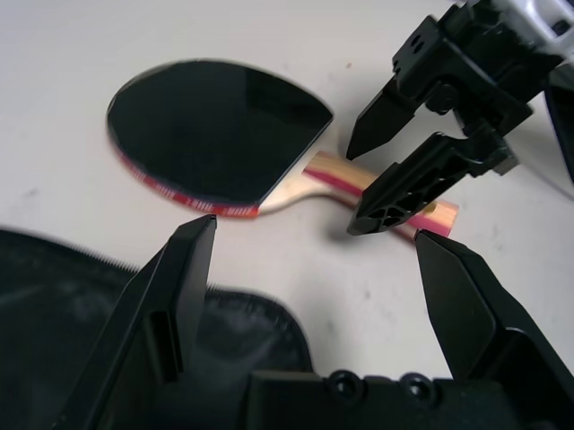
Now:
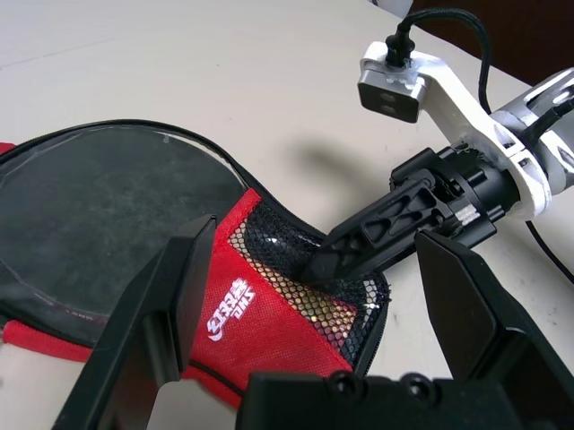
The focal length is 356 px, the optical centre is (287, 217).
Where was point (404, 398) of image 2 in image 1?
on the gripper
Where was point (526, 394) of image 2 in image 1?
on the gripper
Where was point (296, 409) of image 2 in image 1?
on the gripper
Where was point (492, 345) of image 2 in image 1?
on the gripper
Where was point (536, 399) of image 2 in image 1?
on the gripper
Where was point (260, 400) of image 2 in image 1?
on the gripper
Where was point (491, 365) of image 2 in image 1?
on the gripper
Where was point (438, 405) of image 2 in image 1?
on the gripper
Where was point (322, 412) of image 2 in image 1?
on the gripper
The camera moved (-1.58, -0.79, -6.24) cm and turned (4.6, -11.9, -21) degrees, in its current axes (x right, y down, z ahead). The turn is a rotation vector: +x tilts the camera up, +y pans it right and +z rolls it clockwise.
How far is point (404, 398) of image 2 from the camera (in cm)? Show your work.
Same point in image 1: it moves with the camera, so can't triangulate
Depth by eye ≈ 5.8 cm
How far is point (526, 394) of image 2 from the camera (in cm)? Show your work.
Same point in image 1: it moves with the camera, so can't triangulate
Depth by eye ≈ 7.5 cm
